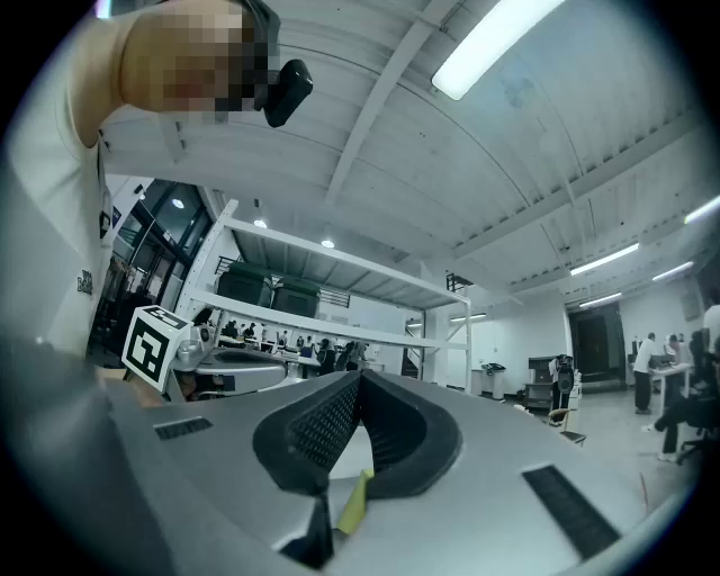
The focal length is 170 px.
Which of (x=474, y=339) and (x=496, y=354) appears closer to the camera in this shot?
(x=496, y=354)

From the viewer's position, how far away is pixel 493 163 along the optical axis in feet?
3.604

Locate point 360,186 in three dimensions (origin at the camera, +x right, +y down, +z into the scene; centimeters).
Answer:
(-0.8, -108.6, 164.3)

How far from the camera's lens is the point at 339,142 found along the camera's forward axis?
1211mm

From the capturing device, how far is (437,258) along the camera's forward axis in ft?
6.907

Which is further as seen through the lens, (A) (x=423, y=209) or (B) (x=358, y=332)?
(A) (x=423, y=209)

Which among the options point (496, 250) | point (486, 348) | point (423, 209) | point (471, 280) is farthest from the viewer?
point (486, 348)

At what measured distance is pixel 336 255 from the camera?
0.995 m

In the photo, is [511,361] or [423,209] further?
[511,361]

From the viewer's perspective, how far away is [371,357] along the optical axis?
14.440 feet

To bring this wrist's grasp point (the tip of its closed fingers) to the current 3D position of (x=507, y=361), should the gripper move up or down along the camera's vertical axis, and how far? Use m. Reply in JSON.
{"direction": "down", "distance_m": 1.806}

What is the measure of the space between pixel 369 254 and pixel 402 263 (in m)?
1.030

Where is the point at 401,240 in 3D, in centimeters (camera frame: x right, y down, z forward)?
(50.7, -62.0, 209.8)

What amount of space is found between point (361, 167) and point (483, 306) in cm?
487.4

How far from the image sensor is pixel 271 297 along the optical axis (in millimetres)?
968

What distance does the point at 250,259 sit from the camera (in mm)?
1254

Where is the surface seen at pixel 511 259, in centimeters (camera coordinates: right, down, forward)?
(250.8, -49.2, 228.5)

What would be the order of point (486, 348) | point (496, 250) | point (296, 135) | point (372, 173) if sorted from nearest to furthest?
point (296, 135) → point (372, 173) → point (496, 250) → point (486, 348)

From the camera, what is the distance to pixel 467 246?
2137mm

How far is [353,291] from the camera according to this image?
1624mm

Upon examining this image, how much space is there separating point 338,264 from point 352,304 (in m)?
6.127

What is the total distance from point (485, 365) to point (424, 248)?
3837 mm

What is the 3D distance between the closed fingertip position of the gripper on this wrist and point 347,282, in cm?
136.5

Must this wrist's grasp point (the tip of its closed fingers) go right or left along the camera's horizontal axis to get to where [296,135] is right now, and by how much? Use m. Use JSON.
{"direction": "left", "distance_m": 0.567}

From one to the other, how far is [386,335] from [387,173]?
1.492m

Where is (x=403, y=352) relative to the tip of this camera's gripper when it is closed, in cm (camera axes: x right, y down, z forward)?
(97.6, 142.7, 362.6)

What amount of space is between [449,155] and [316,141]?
1.178 meters
